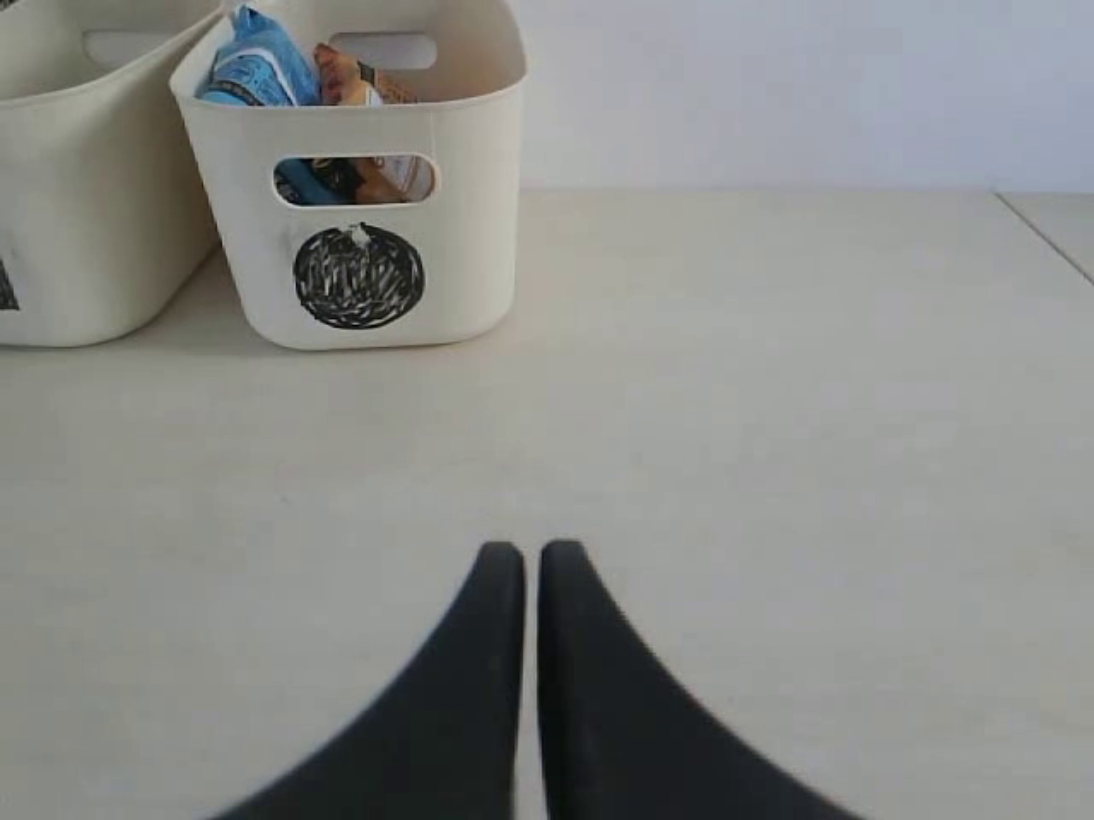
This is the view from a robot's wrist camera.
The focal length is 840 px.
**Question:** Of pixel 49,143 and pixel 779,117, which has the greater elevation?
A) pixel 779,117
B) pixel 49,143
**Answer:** B

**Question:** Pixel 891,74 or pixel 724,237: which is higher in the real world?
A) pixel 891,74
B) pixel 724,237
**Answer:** A

